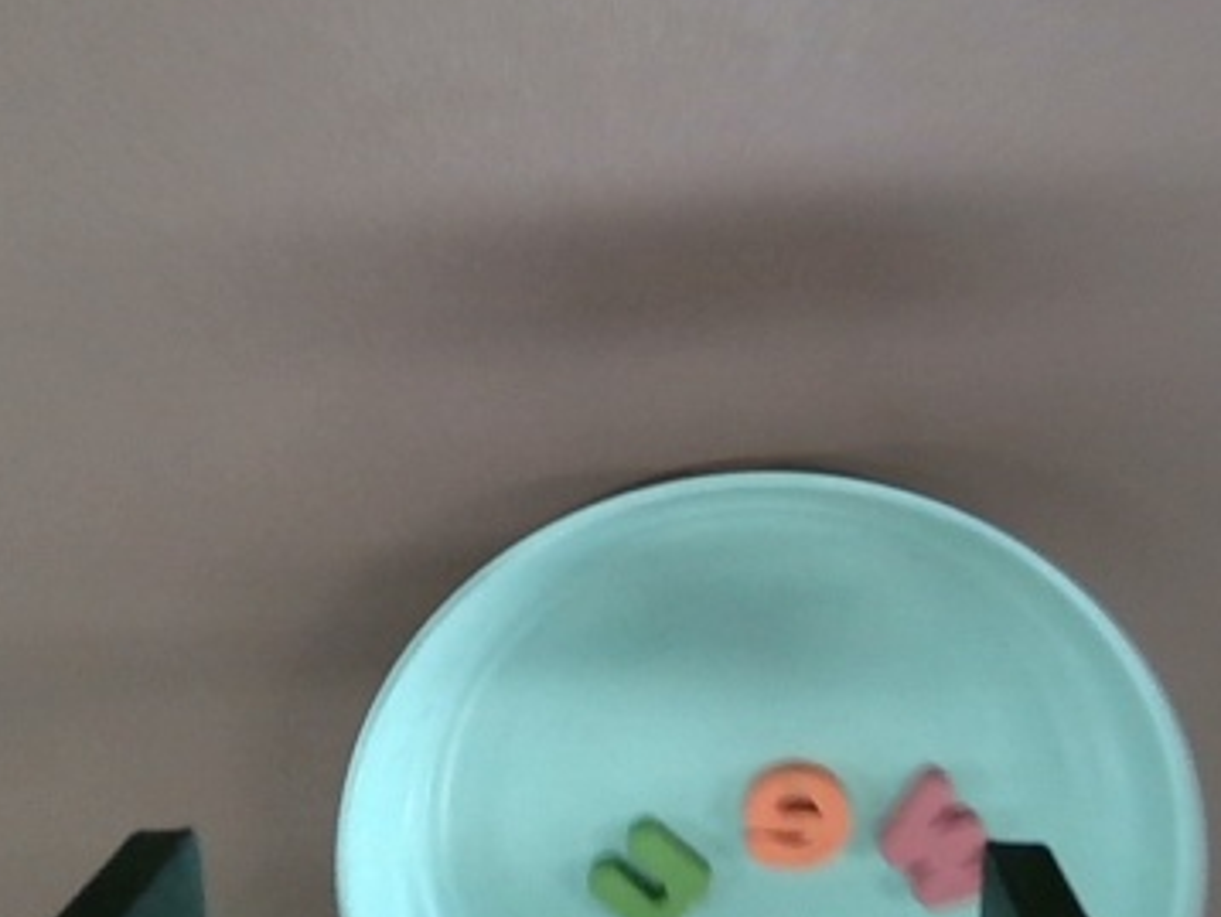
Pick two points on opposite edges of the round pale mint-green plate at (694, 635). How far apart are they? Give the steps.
Real size ≈ 19.7 cm
Edge pixels: (339, 835), (1202, 835)
Apparent size = 1202 − 339 = 863 px
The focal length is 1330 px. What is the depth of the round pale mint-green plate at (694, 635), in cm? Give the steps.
Depth = focal length × real size / apparent size = 1330 × 19.7 / 863 = 30.4 cm
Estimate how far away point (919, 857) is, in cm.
32.0
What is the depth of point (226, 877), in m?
0.34
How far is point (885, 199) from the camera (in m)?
0.30
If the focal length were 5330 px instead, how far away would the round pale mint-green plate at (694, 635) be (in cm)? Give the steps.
Depth = focal length × real size / apparent size = 5330 × 19.7 / 863 = 121.7 cm
